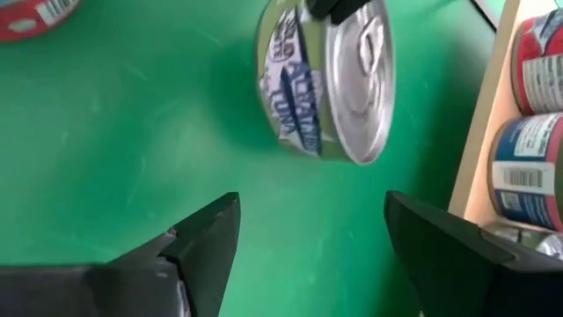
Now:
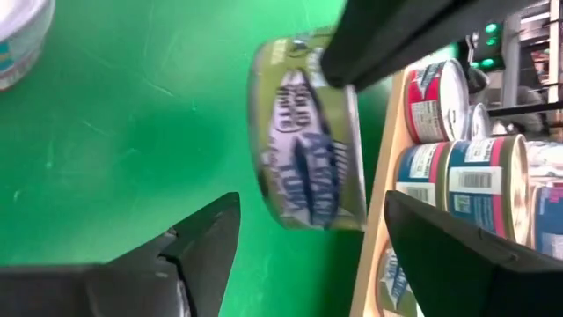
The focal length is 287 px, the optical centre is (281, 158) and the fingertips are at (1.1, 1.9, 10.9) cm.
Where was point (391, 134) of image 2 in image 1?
[490, 101]
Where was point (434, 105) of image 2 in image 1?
[559, 61]
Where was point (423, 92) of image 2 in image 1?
[543, 44]
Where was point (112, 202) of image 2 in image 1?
[156, 155]
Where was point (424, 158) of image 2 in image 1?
[538, 132]
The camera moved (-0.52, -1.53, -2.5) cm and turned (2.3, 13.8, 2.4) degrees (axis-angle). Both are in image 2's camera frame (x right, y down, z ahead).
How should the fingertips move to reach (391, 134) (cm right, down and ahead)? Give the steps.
Match in image 1: (490, 101)
Lens distortion: small
With the camera's turn undone = (490, 101) rotated by (-2.3, -13.8, -2.4) degrees = (396, 113)
Parallax in y = 113 - 134 = -21 px
Pixels from centre = 113 - 158 = -45 px
Depth = (focal length * move down - pixels from centre * move ahead) / parallax = (287 * (-1.53) - (-45) * (-2.5)) / (-21) = (-439.11 - 112.5) / (-21) = -551.61 / (-21) = 26.3 cm
Right of the camera: about 10.2 cm
Down from the camera: about -2.2 cm
From the fingertips = (right, down, depth) - fingertips = (10.2, -2.2, 26.3) - (1.1, 1.9, 10.9) = (9.1, -4.1, 15.4) cm
Would the fingertips close on that exact spot? no
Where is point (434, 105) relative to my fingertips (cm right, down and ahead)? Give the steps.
Match in image 1: (559, 61)
Lens distortion: small
With the camera's turn undone = (559, 61) rotated by (-2.3, -13.8, -2.4) degrees = (443, 80)
Parallax in y = 80 - 105 = -25 px
Pixels from centre = 80 - 158 = -78 px
Depth = (focal length * move down - pixels from centre * move ahead) / parallax = (287 * (-1.53) - (-78) * (-2.5)) / (-25) = (-439.11 - 195) / (-25) = -634.11 / (-25) = 25.4 cm
Right of the camera: about 13.7 cm
Down from the camera: about -4.7 cm
From the fingertips = (right, down, depth) - fingertips = (13.7, -4.7, 25.4) - (1.1, 1.9, 10.9) = (12.6, -6.6, 14.5) cm
Would the fingertips close on that exact spot? no
